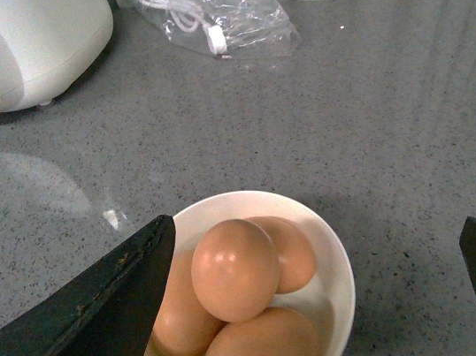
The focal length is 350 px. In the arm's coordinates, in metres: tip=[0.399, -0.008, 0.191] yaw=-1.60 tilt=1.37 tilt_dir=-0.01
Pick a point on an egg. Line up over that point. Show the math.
Egg: pixel (234, 261)
Spot straight below the gripper: (318, 350)
Gap right in the picture ≈ -0.035 m
Gap up in the picture ≈ 0.022 m
Picture right, in the arm's axes = (cos(yaw), sin(yaw)) = (cos(-1.60), sin(-1.60)) = (-0.029, -1.000)
Picture up, in the arm's axes = (-sin(yaw), cos(yaw)) = (1.000, -0.029)
Move = gap right · picture right + gap up · picture up = -0.035 · (-0.029, -1.000) + 0.022 · (1.000, -0.029) = (0.023, 0.034) m
Goal = tip + move = (0.399, -0.008) + (0.023, 0.034) = (0.422, 0.026) m
Length of the move = √(0.023² + 0.034²) = 0.041 m
Lined up before the move (within 0.02 m)? 0.041 ≥ 0.02, so no
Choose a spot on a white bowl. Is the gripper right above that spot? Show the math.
White bowl: pixel (327, 300)
Spot straight below the gripper: (318, 350)
Gap right in the picture ≈ 0.007 m
Gap up in the picture ≈ 0.030 m
Picture right, in the arm's axes = (cos(yaw), sin(yaw)) = (cos(-1.60), sin(-1.60)) = (-0.029, -1.000)
Picture up, in the arm's axes = (-sin(yaw), cos(yaw)) = (1.000, -0.029)
Move = gap right · picture right + gap up · picture up = 0.007 · (-0.029, -1.000) + 0.030 · (1.000, -0.029) = (0.030, -0.008) m
Goal = tip + move = (0.399, -0.008) + (0.030, -0.008) = (0.429, -0.016) m
Length of the move = √(0.030² + (-0.008)²) = 0.031 m
Lined up (within 0.02 m)? 0.031 ≥ 0.02, so no
